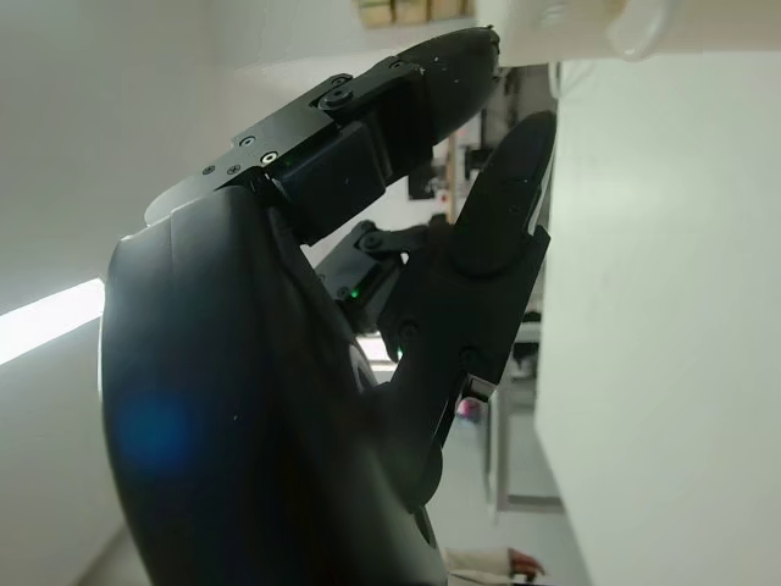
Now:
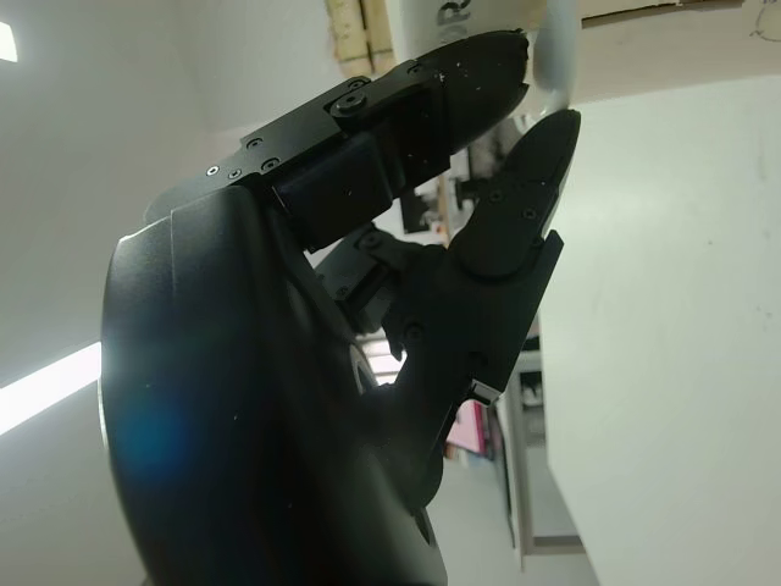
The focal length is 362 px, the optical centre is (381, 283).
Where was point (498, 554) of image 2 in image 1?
[472, 509]
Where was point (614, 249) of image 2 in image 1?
[638, 226]
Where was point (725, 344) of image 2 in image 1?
[739, 322]
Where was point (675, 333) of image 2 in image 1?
[689, 310]
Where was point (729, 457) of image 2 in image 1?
[724, 426]
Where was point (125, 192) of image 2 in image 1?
[127, 130]
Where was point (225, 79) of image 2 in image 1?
[235, 17]
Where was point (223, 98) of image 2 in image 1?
[233, 37]
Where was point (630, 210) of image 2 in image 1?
[662, 187]
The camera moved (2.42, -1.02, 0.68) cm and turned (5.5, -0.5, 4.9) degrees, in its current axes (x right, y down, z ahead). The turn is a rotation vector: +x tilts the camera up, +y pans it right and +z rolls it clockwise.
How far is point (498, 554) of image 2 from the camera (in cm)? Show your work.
Match in image 1: (472, 509)
Lens distortion: small
Corrected for the turn = (472, 509) rotated by (-5.5, 0.5, -4.9) degrees = (504, 552)
Parallax in x = 504 - 498 = 6 px, too small to triangulate
Depth ≈ 163.9 cm
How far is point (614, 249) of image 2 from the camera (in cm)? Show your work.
Match in image 1: (638, 226)
Lens distortion: small
Corrected for the turn = (638, 226) rotated by (-5.5, 0.5, -4.9) degrees = (635, 239)
Parallax in x = 635 - 614 = 21 px
Pixels from centre = 635 - 381 = 254 px
Depth = (focal length * move right - pixels from centre * move ahead) / parallax = (362 * 2.42 - 254 * 0.68) / 21 = (876.04 - 172.72) / 21 = 703.32 / 21 = 33.5 cm
